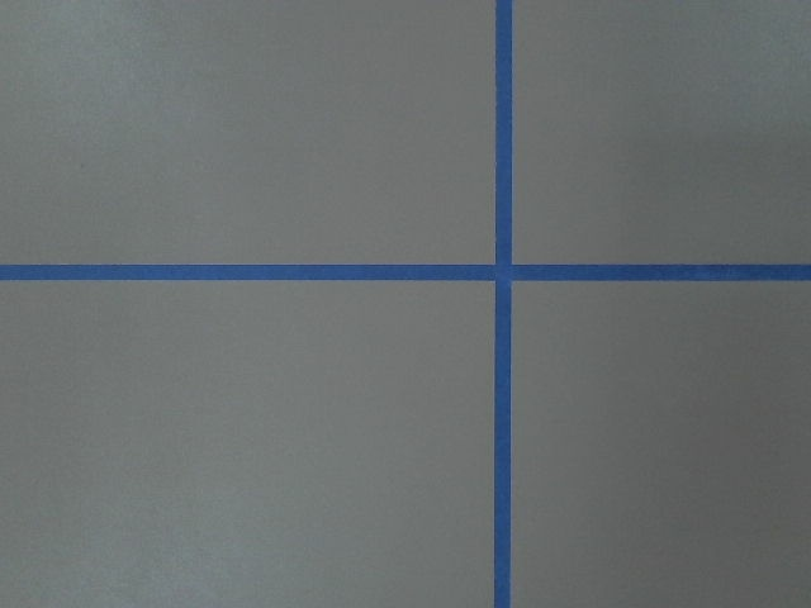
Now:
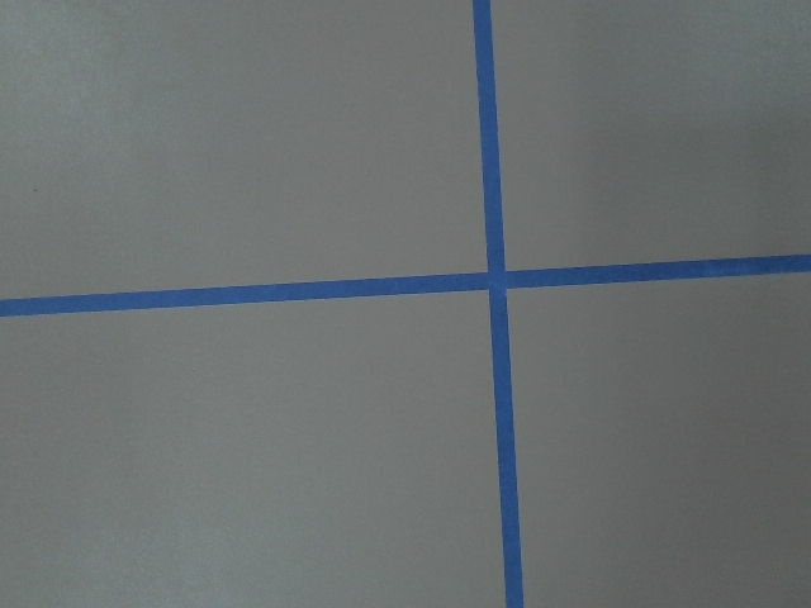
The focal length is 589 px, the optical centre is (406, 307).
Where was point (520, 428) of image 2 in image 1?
[516, 412]
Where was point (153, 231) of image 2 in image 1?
[188, 208]
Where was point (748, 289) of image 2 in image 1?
[740, 294]
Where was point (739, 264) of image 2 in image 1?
[733, 269]
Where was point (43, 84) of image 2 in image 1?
[94, 67]
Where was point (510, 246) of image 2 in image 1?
[517, 241]
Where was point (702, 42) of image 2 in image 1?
[710, 58]
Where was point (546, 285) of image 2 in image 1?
[549, 279]
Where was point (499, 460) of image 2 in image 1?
[496, 440]
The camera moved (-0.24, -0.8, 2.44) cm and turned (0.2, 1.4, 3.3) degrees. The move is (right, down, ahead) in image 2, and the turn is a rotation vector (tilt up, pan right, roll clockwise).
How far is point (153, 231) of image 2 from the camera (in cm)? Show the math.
In image 1: (188, 208)
Lens distortion: small
Corrected for the turn = (188, 208) rotated by (-0.2, -1.4, -3.3) degrees = (166, 222)
Parallax in x = 166 - 153 = 13 px
Pixels from centre = 166 - 406 = -240 px
Depth = (focal length · move right - pixels from centre · move ahead) / parallax = (589 · (-0.24) - (-240) · 2.44) / 13 = (-141.36 - (-585.6)) / 13 = 444.24 / 13 = 34.2 cm
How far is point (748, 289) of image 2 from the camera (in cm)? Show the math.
In image 1: (740, 294)
Lens distortion: small
Corrected for the turn = (740, 294) rotated by (-0.2, -1.4, -3.3) degrees = (720, 278)
Parallax in x = 720 - 748 = -28 px
Pixels from centre = 720 - 406 = 314 px
Depth = (focal length · move right - pixels from centre · move ahead) / parallax = (589 · (-0.24) - 314 · 2.44) / (-28) = (-141.36 - 766.16) / (-28) = -907.52 / (-28) = 32.4 cm
